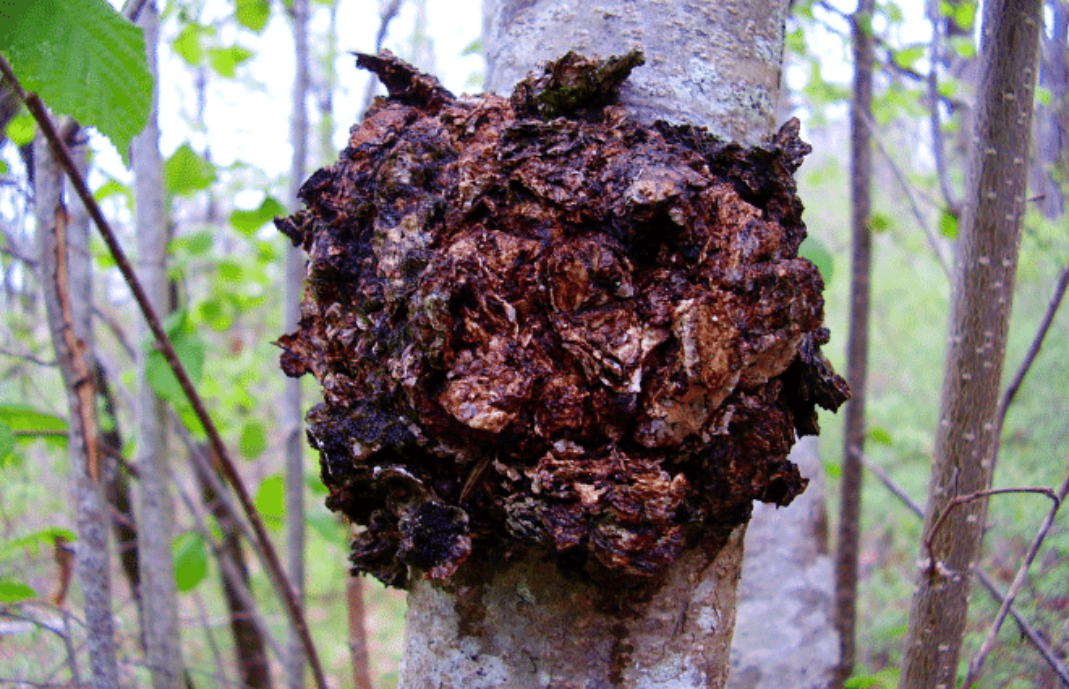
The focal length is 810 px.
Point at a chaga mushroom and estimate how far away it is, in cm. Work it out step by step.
Position in the image: (553, 325)
Edge pixels: (305, 291), (844, 383)
Span in the image = √((844 − 305)² + (383 − 291)²) = 547 px
Physical span ≈ 22.9 cm
Distance from the camera = focal length × physical span ÷ span in the image = 810 × 22.9 ÷ 547 = 33.9 cm
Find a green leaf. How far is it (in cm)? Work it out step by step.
Position in the image: (185, 355)
Edge pixels: (164, 397), (188, 320)
Span in the image = √((188 − 164)² + (397 − 320)²) = 81 px
Physical span ≈ 7.1 cm
Distance from the camera = focal length × physical span ÷ span in the image = 810 × 7.1 ÷ 81 = 71.0 cm
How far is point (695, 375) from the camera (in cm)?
32.2
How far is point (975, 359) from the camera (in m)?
0.464
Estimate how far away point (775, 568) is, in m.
0.854
